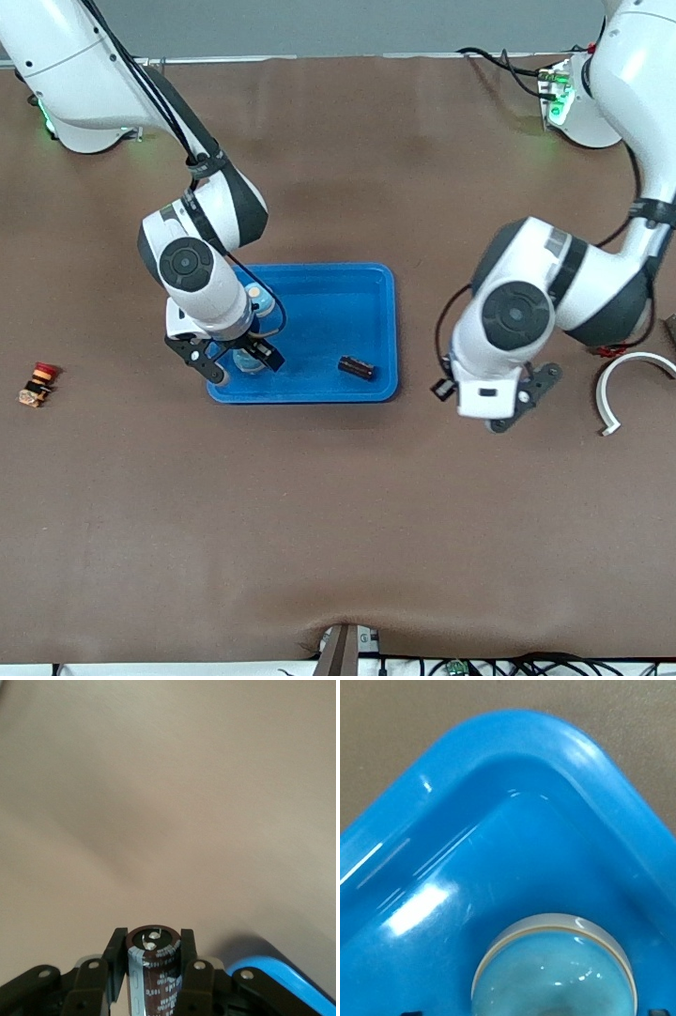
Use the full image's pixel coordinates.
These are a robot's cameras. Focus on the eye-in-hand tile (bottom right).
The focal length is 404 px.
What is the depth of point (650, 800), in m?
0.152
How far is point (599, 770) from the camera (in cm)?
11.8
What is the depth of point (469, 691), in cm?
14.9
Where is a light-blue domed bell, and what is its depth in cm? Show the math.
Location: (554, 1001)
Edges: (471, 1003), (637, 1003)
Span in pixels = 637 - 471 = 166 px
Real span ≈ 5.8 cm
Depth = focal length × real span / span in pixels = 404 × 5.8 / 166 = 14.1 cm
